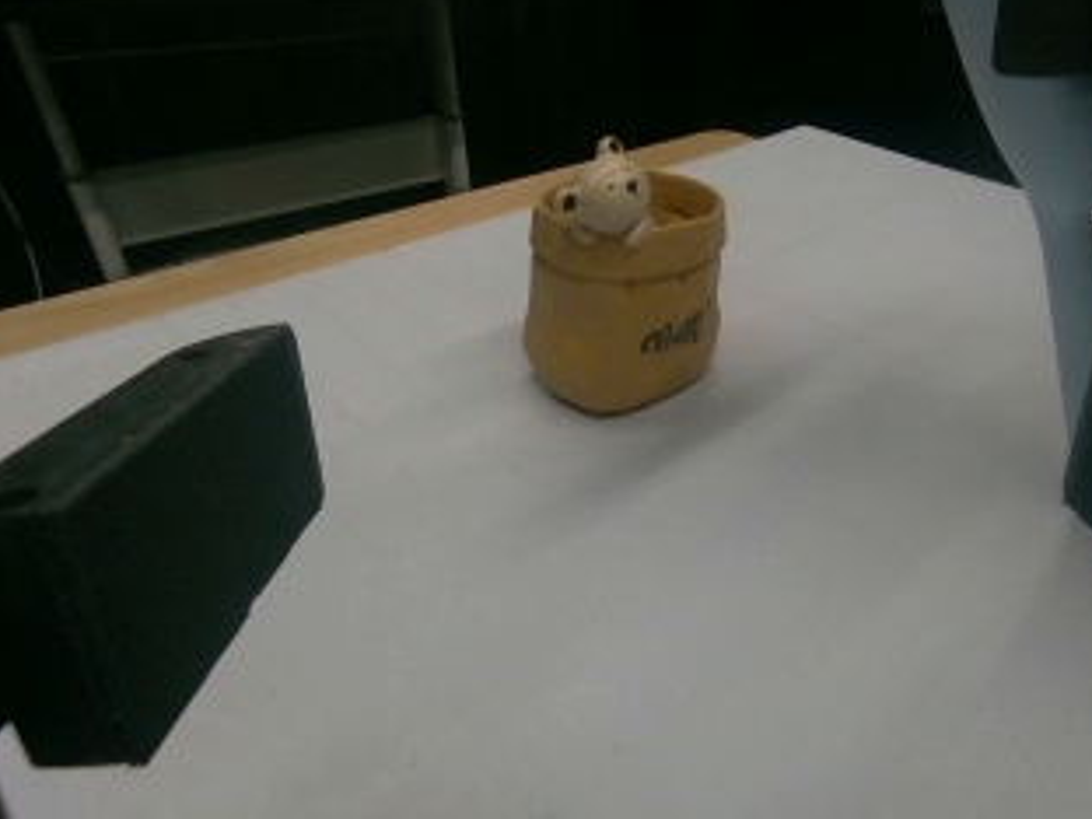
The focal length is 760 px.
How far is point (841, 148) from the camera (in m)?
0.628
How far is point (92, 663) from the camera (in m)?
0.050
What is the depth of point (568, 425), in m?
0.305
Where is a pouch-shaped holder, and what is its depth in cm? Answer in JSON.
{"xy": [624, 295], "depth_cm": 28.2}
